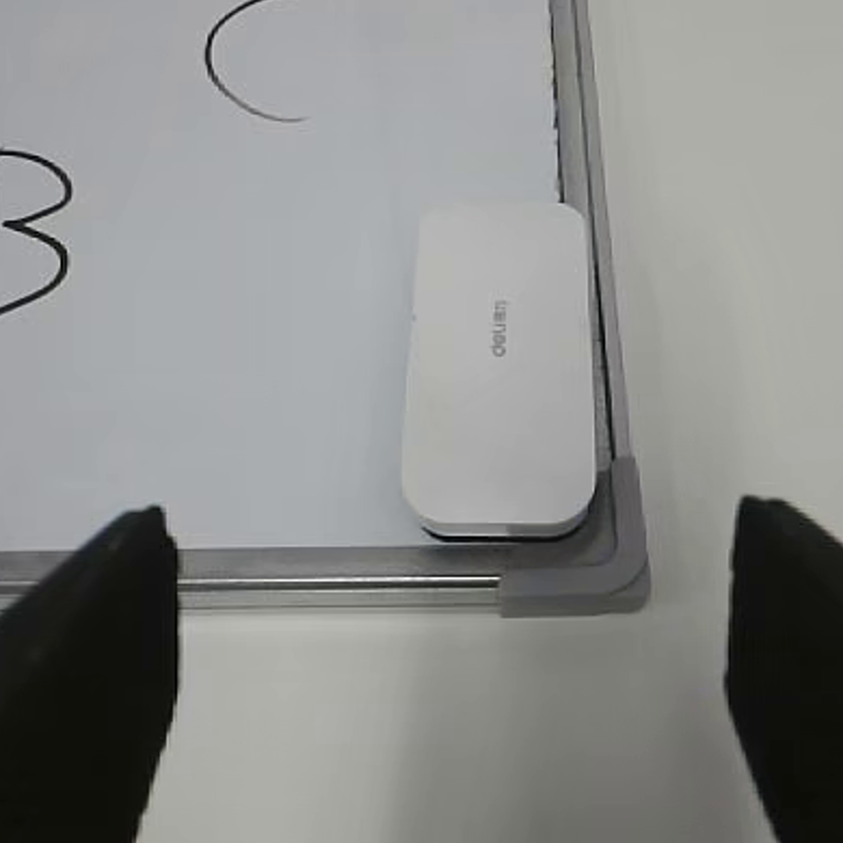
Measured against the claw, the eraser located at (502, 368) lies right.
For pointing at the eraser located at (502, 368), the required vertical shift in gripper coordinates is down.
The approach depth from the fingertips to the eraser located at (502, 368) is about 21 cm.
